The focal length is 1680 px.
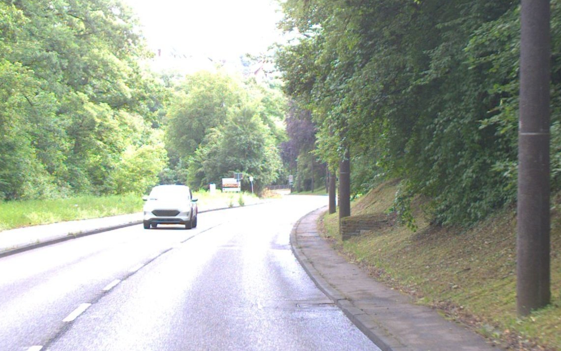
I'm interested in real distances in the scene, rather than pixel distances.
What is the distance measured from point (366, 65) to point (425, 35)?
2.95 meters

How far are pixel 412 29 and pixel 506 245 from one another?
4.98 metres

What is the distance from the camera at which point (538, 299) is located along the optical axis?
16.5 m

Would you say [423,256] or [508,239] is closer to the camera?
[508,239]

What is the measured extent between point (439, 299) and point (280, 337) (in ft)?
15.6

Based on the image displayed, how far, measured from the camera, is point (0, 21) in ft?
241

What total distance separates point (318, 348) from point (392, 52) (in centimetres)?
1488

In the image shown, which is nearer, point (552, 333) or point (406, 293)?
point (552, 333)

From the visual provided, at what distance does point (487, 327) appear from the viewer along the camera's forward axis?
17.5 metres

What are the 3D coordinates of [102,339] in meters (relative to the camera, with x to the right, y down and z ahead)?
(-1.81, 1.66, 17.02)

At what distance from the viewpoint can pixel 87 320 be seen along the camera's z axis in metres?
19.2

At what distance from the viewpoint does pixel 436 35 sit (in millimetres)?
29504

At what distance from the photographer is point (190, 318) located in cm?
2000

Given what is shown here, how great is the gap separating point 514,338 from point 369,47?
15903 millimetres

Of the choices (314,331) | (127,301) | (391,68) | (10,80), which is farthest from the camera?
(10,80)

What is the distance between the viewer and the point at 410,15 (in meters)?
32.3

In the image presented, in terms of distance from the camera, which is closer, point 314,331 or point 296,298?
point 314,331

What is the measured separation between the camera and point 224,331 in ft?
59.3

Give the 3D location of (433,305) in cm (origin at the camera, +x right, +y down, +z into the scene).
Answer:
(193, 162, 2120)

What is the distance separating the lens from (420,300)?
72.7ft

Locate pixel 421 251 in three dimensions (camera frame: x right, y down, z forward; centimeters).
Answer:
(262, 140, 3142)

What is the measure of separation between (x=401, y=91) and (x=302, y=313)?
10099 millimetres

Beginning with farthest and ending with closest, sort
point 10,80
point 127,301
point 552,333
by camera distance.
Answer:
point 10,80 > point 127,301 > point 552,333
